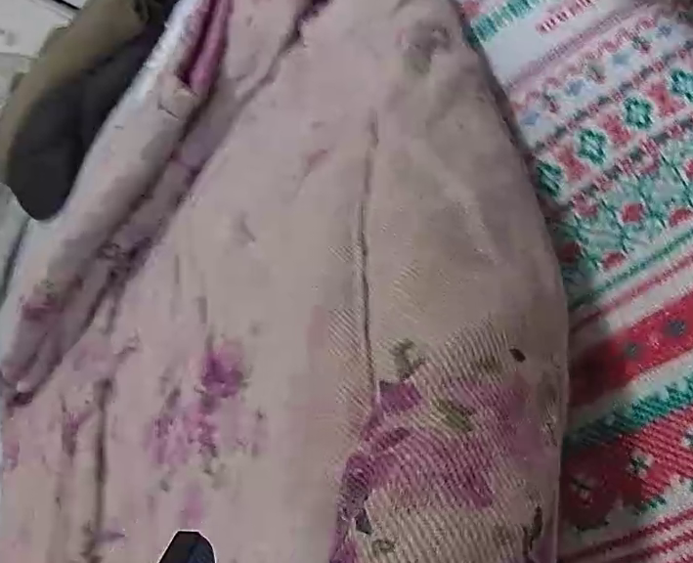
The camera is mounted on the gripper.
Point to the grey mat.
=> I don't see the grey mat anywhere in the frame.
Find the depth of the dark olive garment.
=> The camera is 1010 mm from the dark olive garment.
